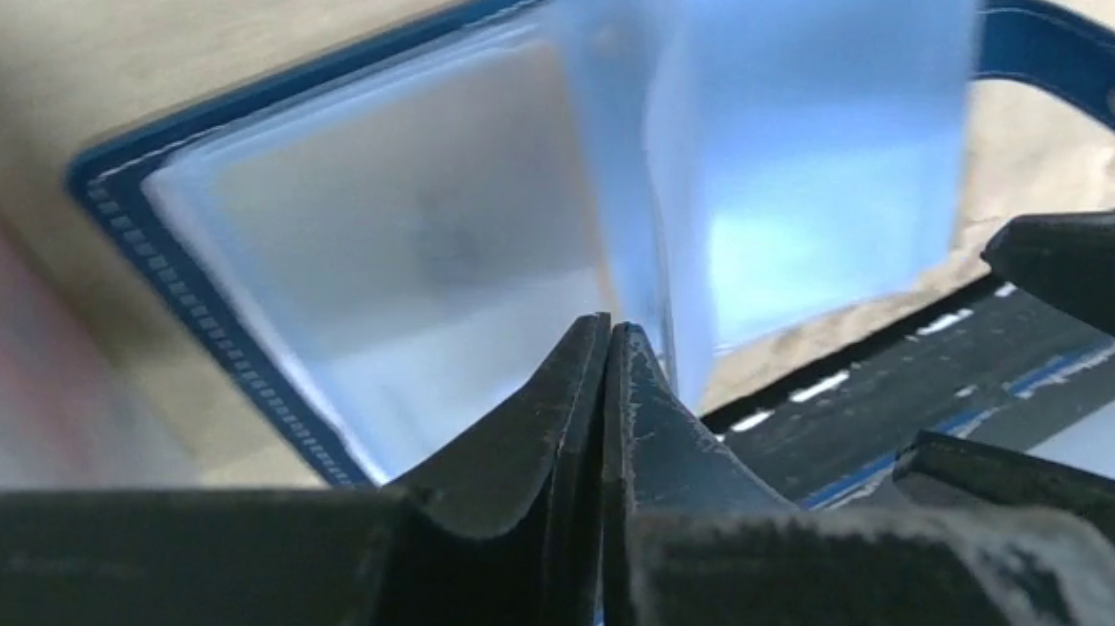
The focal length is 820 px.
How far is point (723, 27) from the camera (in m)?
0.14
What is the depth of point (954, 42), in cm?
16.0
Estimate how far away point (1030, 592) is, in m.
0.03
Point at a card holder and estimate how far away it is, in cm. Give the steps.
Location: (649, 143)
Endpoints: (206, 345), (1067, 13)
Size in pixels = sqrt((1067 - 206)**2 + (345 - 13)**2) = 923 px
Physical size ~ 17.6 cm
Depth = focal length * physical size / size in pixels = 820 * 17.6 / 923 = 15.6 cm
